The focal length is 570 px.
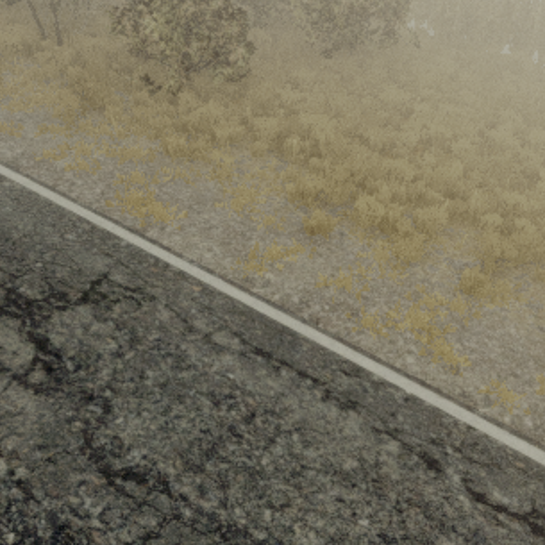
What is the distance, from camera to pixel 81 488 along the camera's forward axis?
15.3 feet

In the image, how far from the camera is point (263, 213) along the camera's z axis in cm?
850

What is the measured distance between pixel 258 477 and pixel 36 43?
463 inches

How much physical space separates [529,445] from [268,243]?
165 inches

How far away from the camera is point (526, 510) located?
15.3 ft

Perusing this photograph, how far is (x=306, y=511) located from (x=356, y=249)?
13.6 feet

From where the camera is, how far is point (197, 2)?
11.3 metres

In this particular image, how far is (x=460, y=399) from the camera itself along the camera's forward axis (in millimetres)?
5810

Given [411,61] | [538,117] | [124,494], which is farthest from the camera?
[411,61]

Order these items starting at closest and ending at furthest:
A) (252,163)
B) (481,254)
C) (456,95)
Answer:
(481,254) < (252,163) < (456,95)

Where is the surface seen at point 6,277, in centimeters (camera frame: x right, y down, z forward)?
(-286, 5, 670)

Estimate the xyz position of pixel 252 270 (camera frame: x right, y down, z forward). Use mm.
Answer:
(-208, -26, 7330)

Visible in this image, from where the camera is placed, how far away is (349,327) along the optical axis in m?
6.60

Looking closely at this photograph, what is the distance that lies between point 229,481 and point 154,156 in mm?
6185

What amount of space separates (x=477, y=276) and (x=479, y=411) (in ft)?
7.07

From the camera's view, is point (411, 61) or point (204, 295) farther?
point (411, 61)

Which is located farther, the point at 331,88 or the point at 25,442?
the point at 331,88

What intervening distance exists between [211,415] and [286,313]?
169 centimetres

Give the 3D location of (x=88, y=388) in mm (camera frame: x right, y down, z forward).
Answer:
(-1633, 1054, 5480)

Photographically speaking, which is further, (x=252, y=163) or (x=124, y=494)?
(x=252, y=163)

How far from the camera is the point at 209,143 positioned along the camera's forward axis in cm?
996

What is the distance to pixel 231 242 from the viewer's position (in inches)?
311

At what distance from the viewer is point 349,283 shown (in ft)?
23.3
